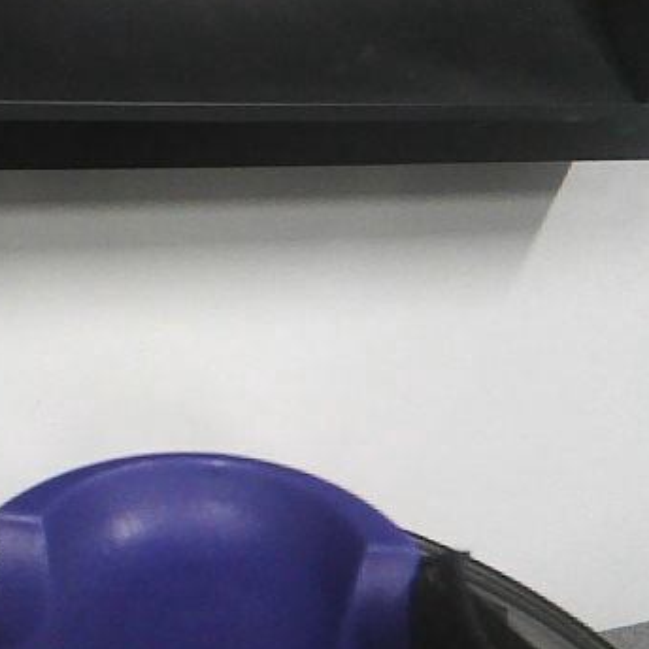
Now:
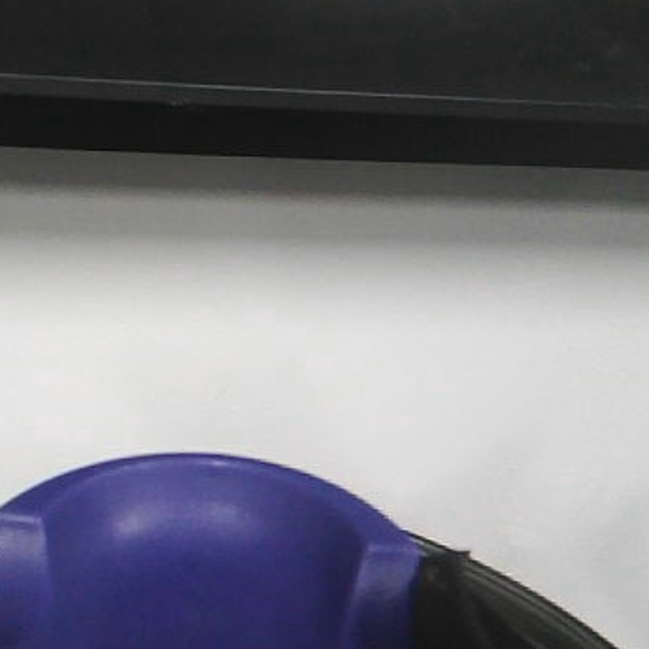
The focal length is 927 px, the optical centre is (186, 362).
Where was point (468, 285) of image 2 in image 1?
[270, 283]
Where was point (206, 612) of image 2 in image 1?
moved
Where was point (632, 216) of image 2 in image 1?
[416, 207]
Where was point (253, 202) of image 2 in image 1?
[47, 215]
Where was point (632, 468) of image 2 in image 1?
[445, 445]
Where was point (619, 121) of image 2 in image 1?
[375, 119]
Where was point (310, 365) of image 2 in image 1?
[124, 372]
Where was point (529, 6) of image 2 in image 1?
[284, 13]
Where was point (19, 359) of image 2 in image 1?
out of view
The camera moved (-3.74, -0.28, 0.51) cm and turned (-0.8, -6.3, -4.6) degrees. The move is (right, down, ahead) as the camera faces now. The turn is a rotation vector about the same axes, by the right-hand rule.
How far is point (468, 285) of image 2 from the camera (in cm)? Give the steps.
In image 1: (270, 283)
Lens distortion: small
Without the rotation = (270, 283) rotated by (0.8, 6.3, 4.6) degrees = (381, 280)
Parallax in x = 381 - 468 = -87 px
Pixels from centre = 381 - 186 = 195 px
Depth = (focal length * move right - pixels from centre * move ahead) / parallax = (927 * (-3.74) - 195 * 0.51) / (-87) = (-3466.98 - 99.45) / (-87) = -3566.43 / (-87) = 41.0 cm
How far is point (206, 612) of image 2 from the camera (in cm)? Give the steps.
In image 1: it moved, so can't triangulate
Depth: about 12.5 cm
